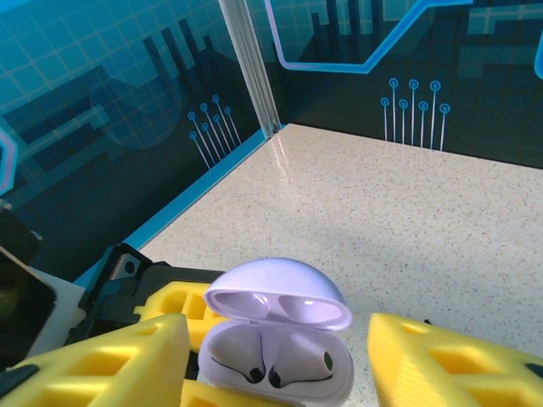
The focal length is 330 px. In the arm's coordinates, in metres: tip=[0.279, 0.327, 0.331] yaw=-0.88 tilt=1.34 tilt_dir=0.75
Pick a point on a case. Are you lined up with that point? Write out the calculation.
Case: at (280, 373)
Where the gripper would land if lowered straight down: (286, 347)
Gap right in the image ≈ -0.003 m
Gap up in the image ≈ -0.007 m
Image right, in the arm's axes = (cos(yaw), sin(yaw)) = (cos(-0.88), sin(-0.88)) = (0.637, -0.771)
Image up, in the arm's axes = (-sin(yaw), cos(yaw)) = (0.771, 0.637)
Move = gap right × image right + gap up × image up = -0.003 × (0.637, -0.771) + (-0.007) × (0.771, 0.637) = (-0.007, -0.002) m
Target = tip + move = (0.279, 0.327) + (-0.007, -0.002) = (0.272, 0.325) m
Distance to move = √((-0.007)² + (-0.002)²) = 0.007 m
Lined up (within 0.02 m)? 0.007 < 0.02, so yes
